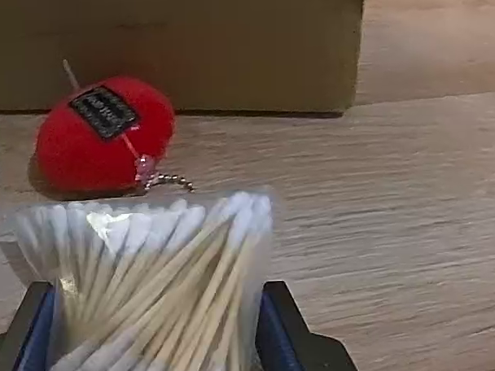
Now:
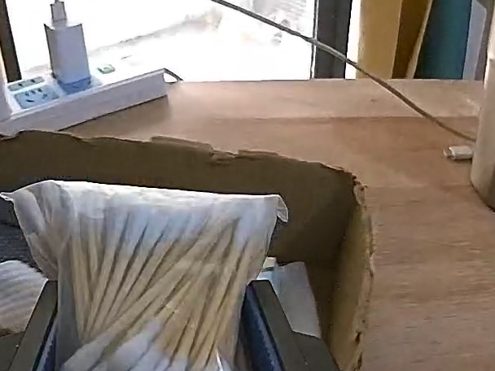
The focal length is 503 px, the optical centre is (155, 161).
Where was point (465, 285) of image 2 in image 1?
[466, 0]
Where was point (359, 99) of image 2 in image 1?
out of view
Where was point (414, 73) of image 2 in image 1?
out of view
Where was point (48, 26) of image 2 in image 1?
out of view
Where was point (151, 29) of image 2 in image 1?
out of view
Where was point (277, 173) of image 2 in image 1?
out of view
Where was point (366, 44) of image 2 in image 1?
out of view
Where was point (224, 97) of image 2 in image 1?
out of view
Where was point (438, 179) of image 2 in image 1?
out of view
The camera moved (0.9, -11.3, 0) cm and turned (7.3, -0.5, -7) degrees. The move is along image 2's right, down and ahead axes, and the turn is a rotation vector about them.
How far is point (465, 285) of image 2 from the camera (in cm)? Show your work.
Match in image 1: (466, 0)
Lens distortion: too large to triangulate
Estimated depth: about 24.9 cm
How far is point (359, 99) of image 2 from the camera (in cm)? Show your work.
Match in image 1: out of view, so can't triangulate
Estimated depth: about 43.1 cm
